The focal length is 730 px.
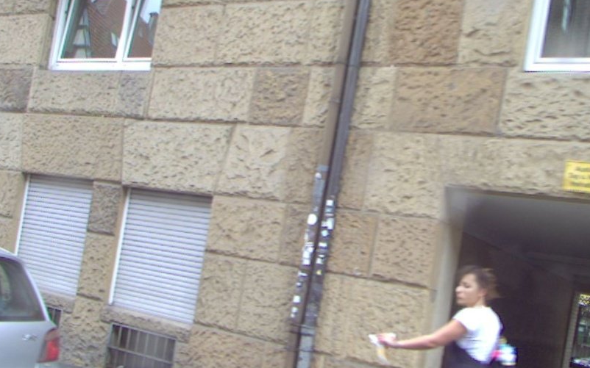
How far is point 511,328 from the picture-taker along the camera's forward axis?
4.42m

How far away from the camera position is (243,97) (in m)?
8.05

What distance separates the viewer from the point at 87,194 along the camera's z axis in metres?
9.31

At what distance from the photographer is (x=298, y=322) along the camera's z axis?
23.0 feet

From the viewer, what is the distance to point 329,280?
277 inches

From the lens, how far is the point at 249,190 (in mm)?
7781

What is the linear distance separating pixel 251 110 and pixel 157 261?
204 cm

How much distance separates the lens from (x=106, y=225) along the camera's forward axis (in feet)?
29.0

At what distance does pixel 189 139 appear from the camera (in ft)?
27.4

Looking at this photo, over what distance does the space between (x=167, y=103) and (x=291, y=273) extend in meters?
2.63

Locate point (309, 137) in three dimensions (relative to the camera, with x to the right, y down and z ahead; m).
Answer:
(0.15, -0.45, 7.52)

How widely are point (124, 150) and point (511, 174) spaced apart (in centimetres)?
464

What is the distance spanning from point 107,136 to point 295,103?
270cm

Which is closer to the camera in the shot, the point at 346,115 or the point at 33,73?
the point at 346,115

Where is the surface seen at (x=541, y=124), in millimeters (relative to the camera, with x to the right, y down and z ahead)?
(2129, -488, 6310)

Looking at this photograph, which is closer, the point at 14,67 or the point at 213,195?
the point at 213,195

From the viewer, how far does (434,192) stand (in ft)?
21.9

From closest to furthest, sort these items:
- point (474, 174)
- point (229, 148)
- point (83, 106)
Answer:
point (474, 174)
point (229, 148)
point (83, 106)

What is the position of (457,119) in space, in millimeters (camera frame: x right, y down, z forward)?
(1492, -561, 6726)

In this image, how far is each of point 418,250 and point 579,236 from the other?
112 inches

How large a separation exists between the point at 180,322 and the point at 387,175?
292 cm

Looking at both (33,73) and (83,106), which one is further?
(33,73)

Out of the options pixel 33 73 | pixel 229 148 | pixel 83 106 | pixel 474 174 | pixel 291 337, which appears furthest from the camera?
pixel 33 73
